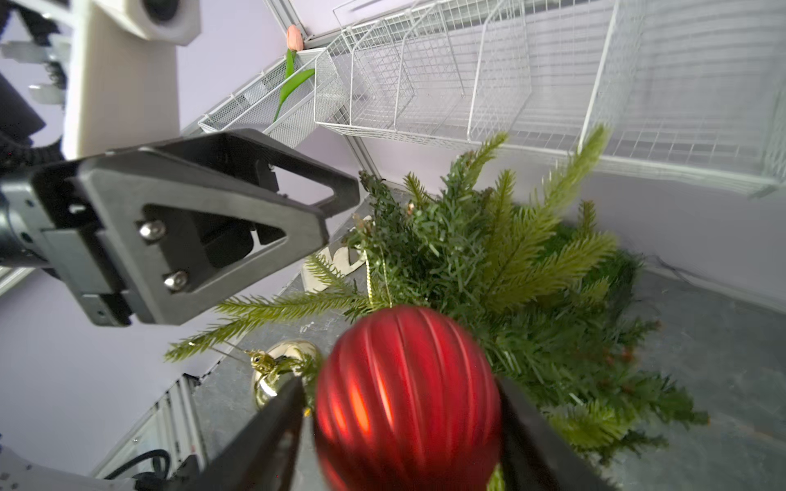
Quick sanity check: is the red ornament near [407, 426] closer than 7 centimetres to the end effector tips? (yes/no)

Yes.

